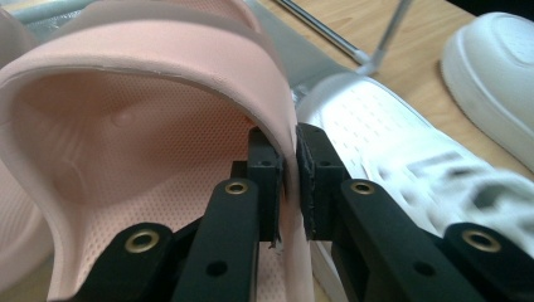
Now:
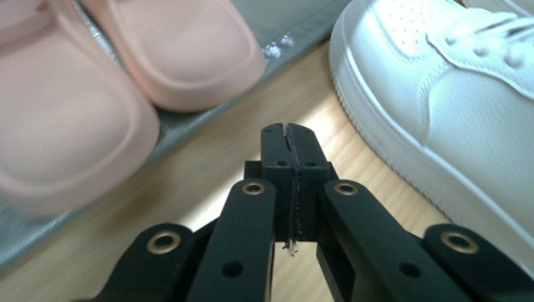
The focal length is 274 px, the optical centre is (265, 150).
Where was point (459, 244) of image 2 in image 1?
on the gripper
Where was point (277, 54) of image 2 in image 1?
hidden
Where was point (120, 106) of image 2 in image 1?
[27, 198]
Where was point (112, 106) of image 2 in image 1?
[19, 197]
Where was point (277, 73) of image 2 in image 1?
hidden
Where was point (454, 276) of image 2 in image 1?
on the gripper
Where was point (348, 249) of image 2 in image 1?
on the gripper
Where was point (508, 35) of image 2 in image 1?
[442, 182]
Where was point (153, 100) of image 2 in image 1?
hidden
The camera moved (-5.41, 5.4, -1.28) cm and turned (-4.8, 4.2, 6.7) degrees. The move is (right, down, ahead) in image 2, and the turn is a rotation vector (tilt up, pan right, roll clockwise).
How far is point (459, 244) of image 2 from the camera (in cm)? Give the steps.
Match in image 1: it moves with the camera, so can't triangulate
Depth ≈ 5.7 cm
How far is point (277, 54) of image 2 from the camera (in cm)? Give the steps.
Match in image 1: hidden, so can't triangulate
Depth ≈ 22.2 cm
